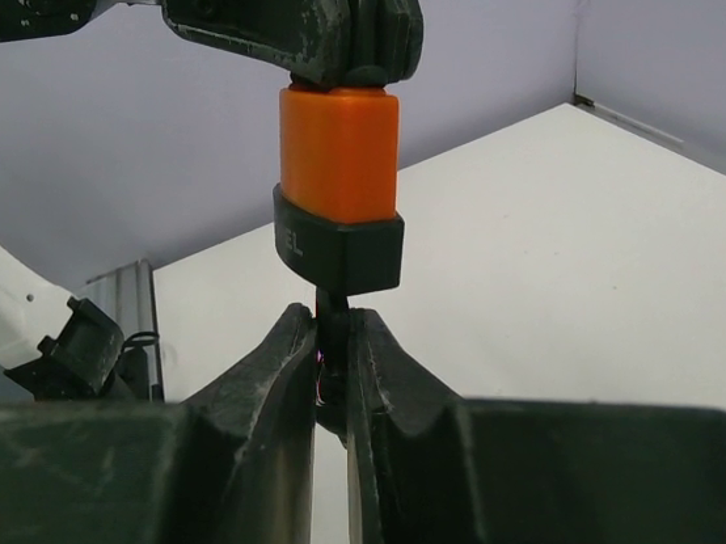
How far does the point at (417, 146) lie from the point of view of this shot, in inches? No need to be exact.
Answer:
32 in
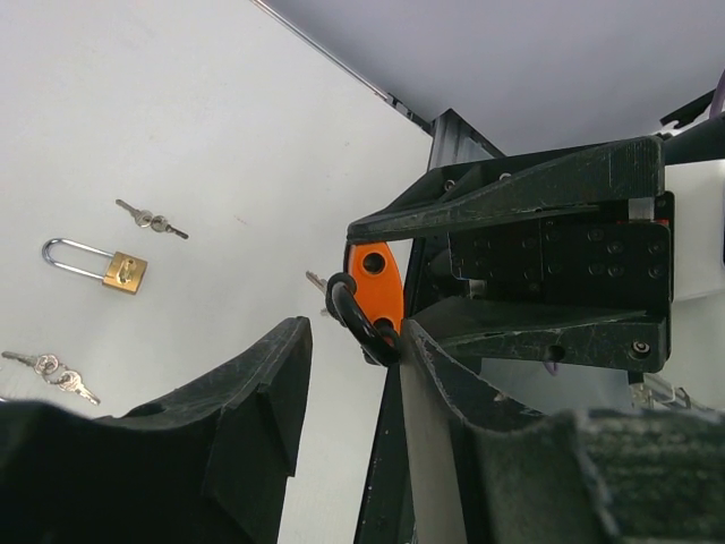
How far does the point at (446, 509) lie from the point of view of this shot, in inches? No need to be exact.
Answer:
3 in
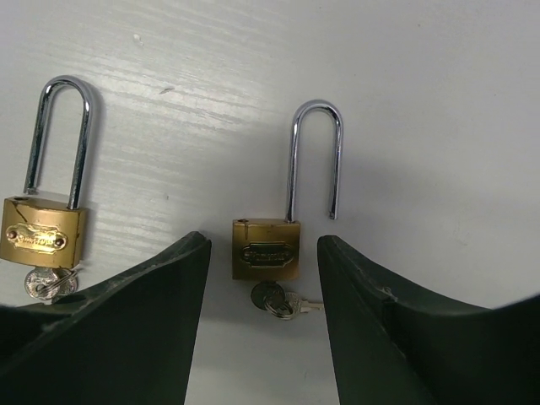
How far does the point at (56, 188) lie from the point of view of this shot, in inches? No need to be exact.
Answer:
6 in
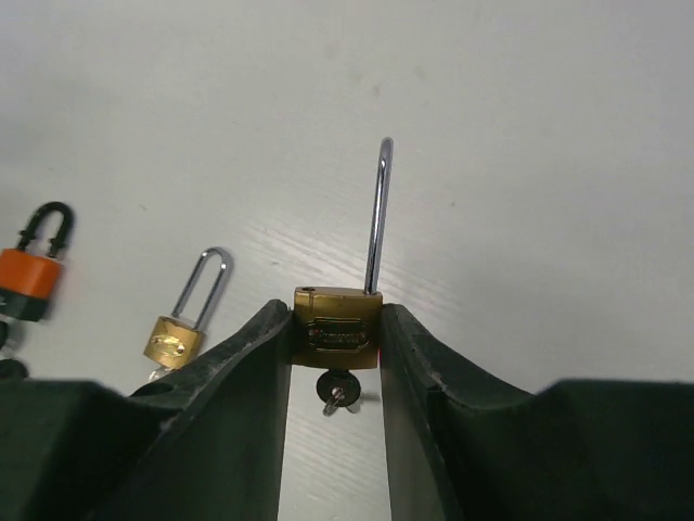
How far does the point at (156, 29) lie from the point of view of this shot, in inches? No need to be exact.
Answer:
13 in
